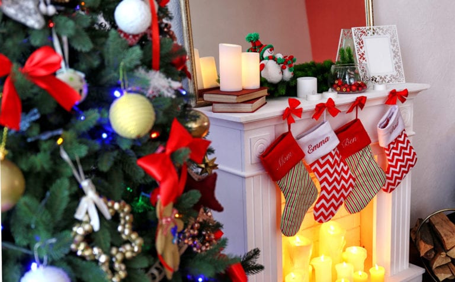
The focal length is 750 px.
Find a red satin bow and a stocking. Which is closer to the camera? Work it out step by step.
Red satin bow: at (166, 164), depth ≈ 191.3 cm
Stocking: at (290, 180), depth ≈ 282.5 cm
Depths: 191.3 < 282.5
Answer: red satin bow
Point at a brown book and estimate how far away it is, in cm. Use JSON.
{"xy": [234, 95], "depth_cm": 268.8}
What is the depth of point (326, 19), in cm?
327.5
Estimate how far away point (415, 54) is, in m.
3.701
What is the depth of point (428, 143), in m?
3.899
